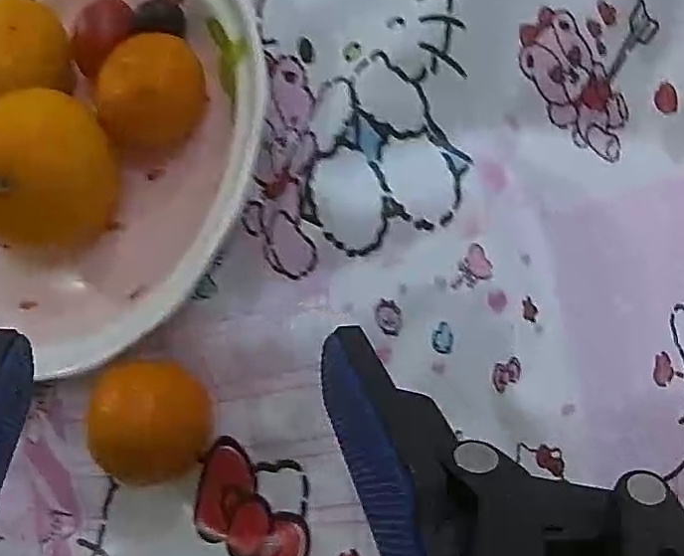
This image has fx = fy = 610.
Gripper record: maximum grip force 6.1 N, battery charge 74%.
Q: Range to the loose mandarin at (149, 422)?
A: Somewhere near 0.179m.
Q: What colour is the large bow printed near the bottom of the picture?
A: The large printed bow is red.
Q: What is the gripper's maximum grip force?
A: The gripper's maximum grip force is 6.1 N.
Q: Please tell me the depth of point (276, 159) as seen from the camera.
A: I'd estimate 0.208m.
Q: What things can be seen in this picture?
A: There is a bowl holding orange citrus fruits and two small dark red and blackish fruits, another orange fruit outside it, a cloth with cartoon prints, and a black and blue gripper.
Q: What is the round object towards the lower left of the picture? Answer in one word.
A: Orange
